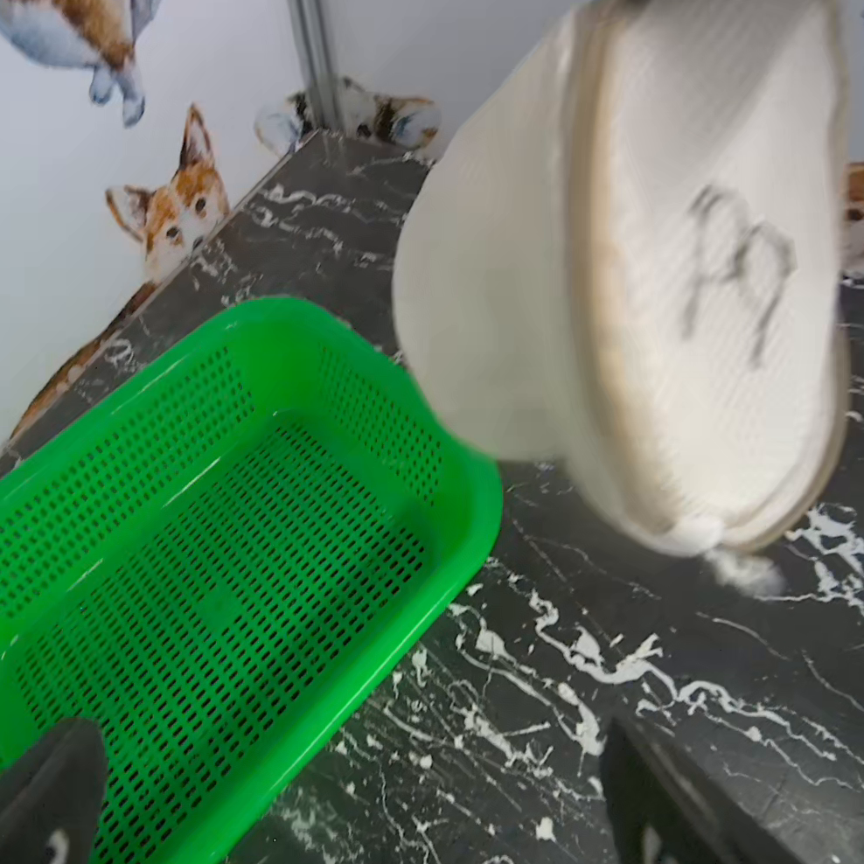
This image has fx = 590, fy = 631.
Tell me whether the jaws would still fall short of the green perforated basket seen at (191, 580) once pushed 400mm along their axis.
nope
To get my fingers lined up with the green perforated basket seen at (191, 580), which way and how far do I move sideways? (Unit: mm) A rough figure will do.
left by 125mm
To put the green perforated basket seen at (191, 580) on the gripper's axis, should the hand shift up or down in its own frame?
down
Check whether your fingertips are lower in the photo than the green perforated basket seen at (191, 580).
yep
